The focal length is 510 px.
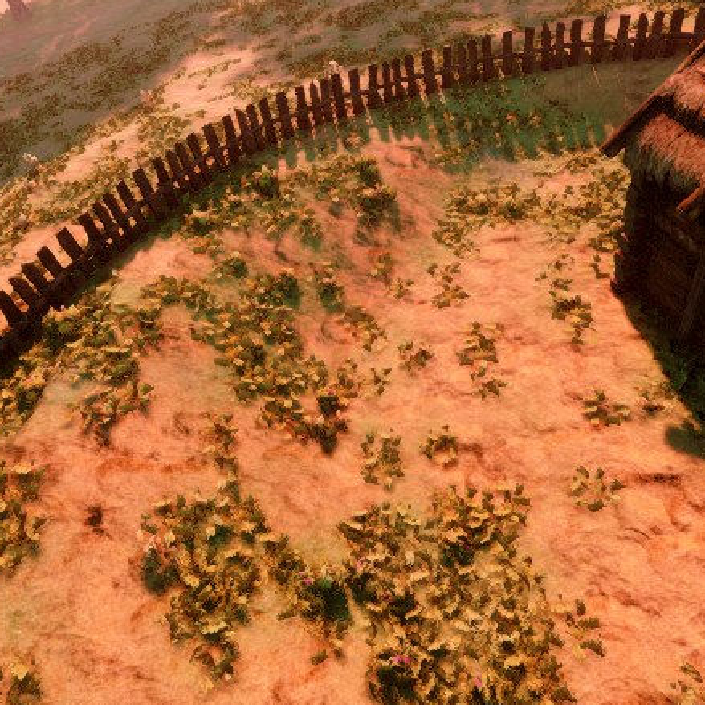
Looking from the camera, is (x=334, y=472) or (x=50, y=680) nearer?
(x=50, y=680)

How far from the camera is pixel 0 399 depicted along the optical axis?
838cm

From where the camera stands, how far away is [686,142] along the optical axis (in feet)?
25.4

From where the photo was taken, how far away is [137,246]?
1157 cm

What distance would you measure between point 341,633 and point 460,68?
15690 mm

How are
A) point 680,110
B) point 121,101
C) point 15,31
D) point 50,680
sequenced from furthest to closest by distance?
point 15,31
point 121,101
point 680,110
point 50,680

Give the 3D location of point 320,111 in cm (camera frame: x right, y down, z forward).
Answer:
(-98, -731, 1520)

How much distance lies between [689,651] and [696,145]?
273 inches

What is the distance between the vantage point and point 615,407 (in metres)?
9.19

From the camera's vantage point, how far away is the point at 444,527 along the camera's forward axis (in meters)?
8.51

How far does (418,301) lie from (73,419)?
24.8ft

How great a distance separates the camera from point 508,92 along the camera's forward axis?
15732 millimetres

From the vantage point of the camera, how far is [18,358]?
8942 millimetres

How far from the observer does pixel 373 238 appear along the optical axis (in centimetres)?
1313

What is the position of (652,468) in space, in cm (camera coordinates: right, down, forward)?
(476, 181, 836)

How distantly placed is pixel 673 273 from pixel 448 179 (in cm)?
710

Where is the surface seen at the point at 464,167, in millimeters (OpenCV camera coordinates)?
(3292, -5458, 14967)

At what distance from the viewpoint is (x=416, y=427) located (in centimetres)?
985

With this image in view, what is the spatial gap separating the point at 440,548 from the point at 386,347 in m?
4.54

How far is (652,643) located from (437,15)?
2342 cm

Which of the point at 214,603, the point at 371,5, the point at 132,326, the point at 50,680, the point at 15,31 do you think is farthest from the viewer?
the point at 15,31

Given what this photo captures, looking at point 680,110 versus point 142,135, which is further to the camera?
point 142,135
